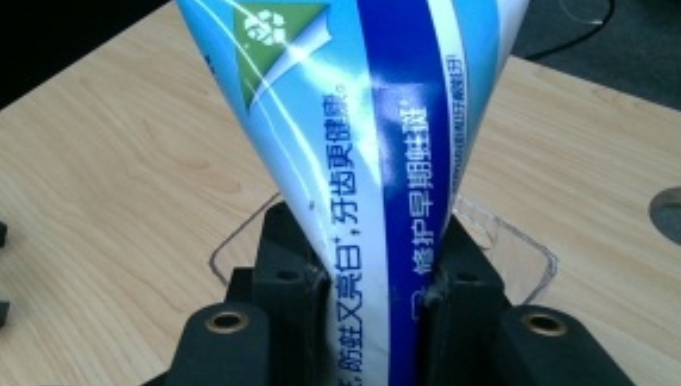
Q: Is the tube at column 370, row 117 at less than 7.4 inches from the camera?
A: yes
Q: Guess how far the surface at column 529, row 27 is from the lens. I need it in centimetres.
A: Somewhere near 150.0 centimetres.
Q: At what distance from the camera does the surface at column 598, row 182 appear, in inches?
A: It's 13.6 inches away.
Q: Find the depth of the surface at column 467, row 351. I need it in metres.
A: Depth: 0.077 metres.
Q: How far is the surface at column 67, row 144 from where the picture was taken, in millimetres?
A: Approximately 454 millimetres.
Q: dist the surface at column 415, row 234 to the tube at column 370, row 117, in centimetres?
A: Approximately 1.9 centimetres.
